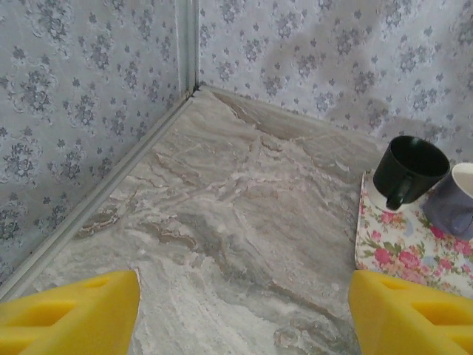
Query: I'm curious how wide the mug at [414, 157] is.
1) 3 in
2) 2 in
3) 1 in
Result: 1
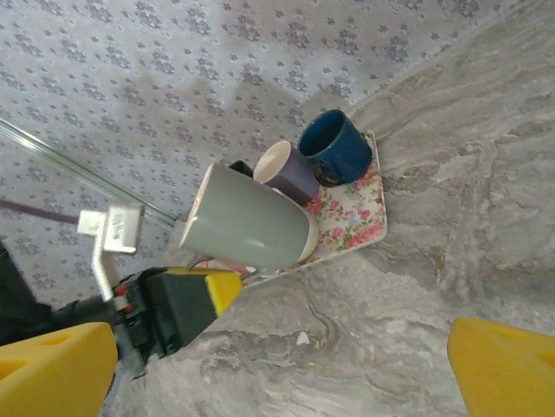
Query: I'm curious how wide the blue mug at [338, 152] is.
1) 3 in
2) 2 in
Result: 1
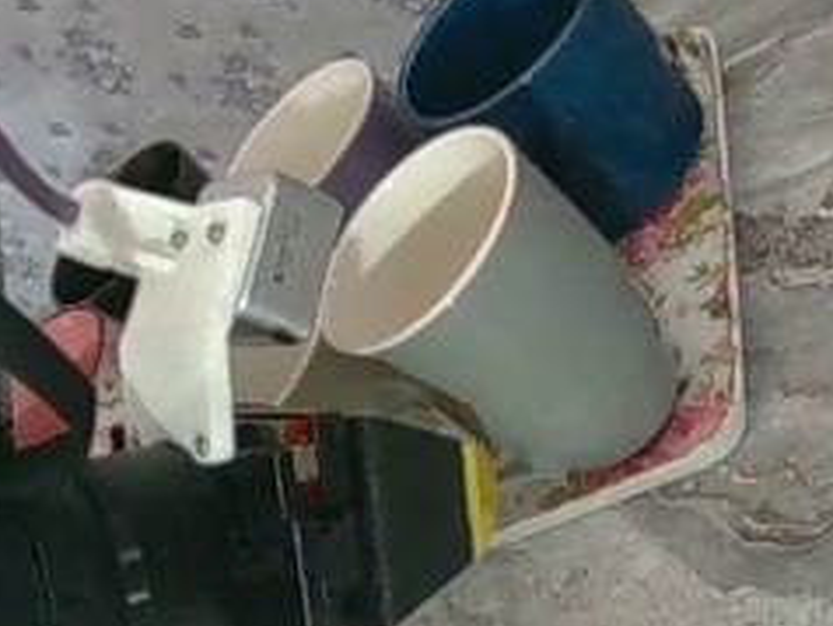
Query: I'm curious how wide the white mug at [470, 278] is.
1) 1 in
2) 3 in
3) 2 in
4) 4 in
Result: 2
